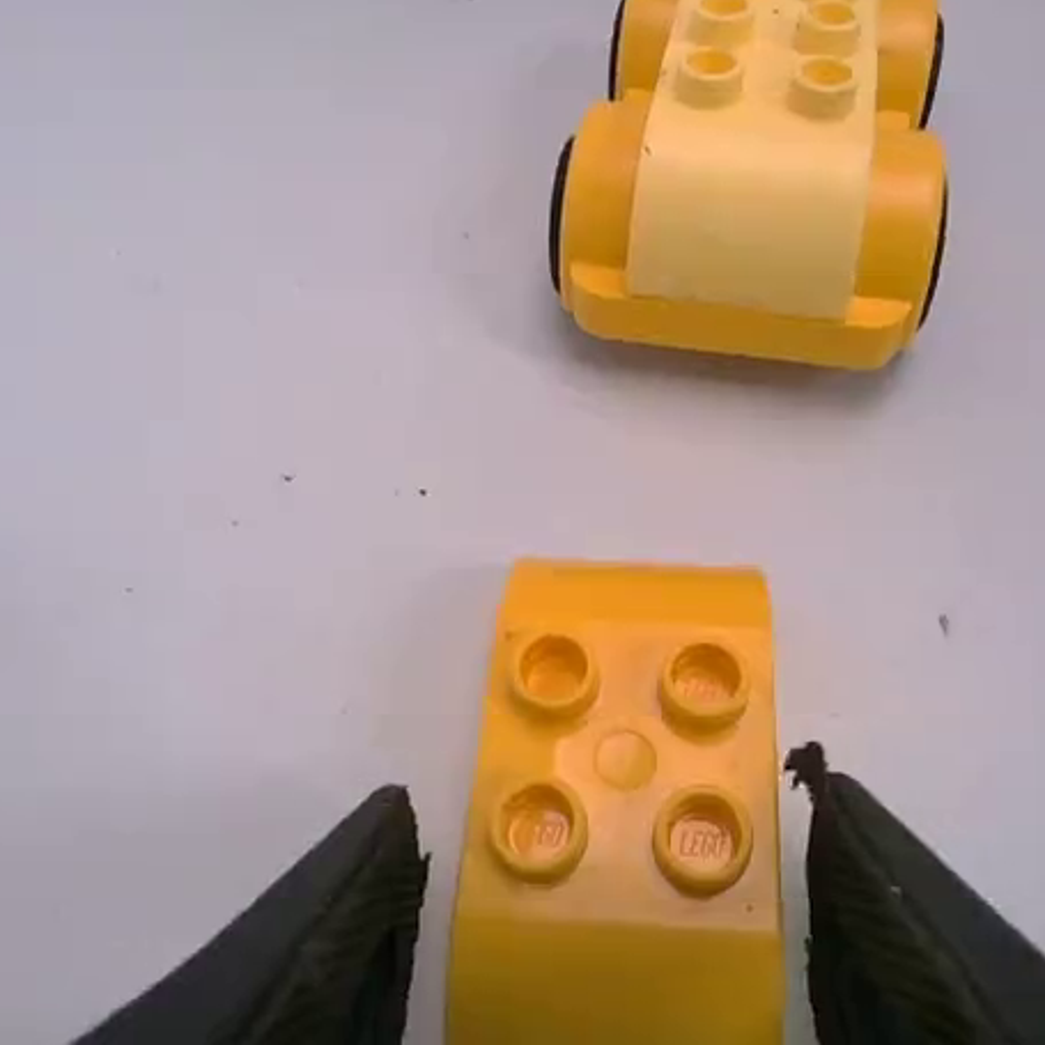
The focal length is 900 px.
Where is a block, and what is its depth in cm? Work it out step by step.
Pixel: (628, 761)
Endpoints: (471, 802), (775, 802)
Apparent size = 775 - 471 = 304 px
Real size ≈ 2.8 cm
Distance from the camera = focal length · real size / apparent size = 900 · 2.8 / 304 = 8.3 cm
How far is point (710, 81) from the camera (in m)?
0.125
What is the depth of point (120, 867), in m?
0.108
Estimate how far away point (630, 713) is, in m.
0.090
